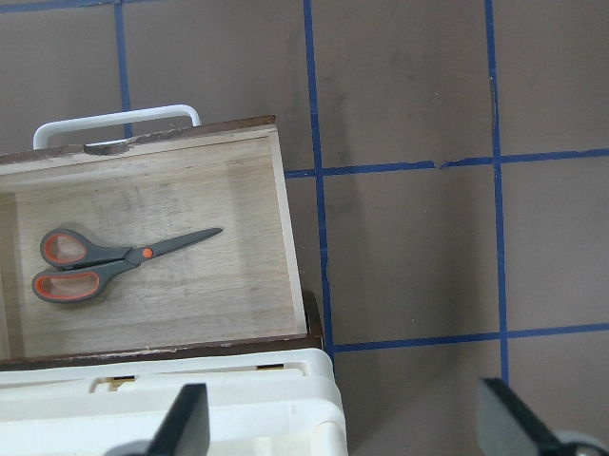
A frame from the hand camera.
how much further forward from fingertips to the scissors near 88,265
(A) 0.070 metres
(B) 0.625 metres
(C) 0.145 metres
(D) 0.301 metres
D
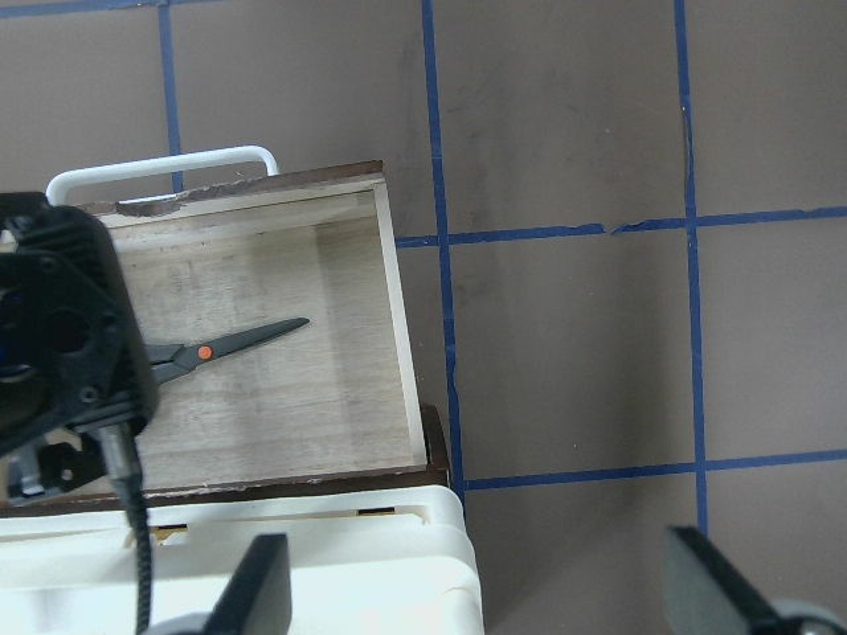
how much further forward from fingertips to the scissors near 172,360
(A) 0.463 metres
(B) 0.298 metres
B
